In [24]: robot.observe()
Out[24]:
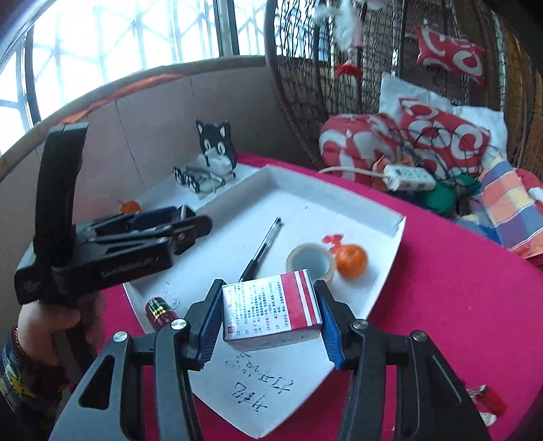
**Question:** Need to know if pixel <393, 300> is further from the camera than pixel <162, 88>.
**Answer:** Nope.

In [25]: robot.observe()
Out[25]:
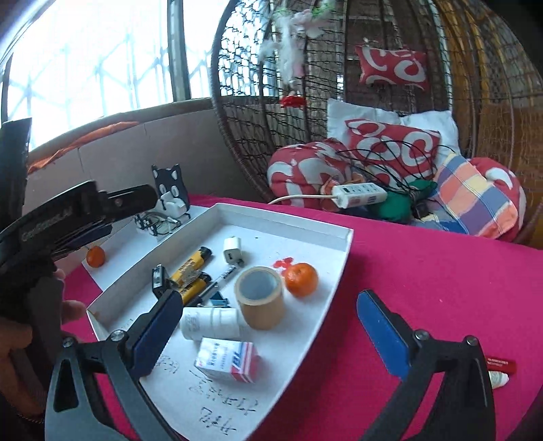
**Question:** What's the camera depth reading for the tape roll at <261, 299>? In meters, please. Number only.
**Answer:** 0.190

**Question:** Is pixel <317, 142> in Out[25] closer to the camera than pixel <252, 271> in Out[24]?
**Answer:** Nope.

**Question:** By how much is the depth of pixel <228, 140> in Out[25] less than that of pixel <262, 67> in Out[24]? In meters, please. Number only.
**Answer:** 0.098

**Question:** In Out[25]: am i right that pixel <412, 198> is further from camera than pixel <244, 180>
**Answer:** Nope.

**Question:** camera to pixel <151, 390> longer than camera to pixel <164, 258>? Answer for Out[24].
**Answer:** Yep.

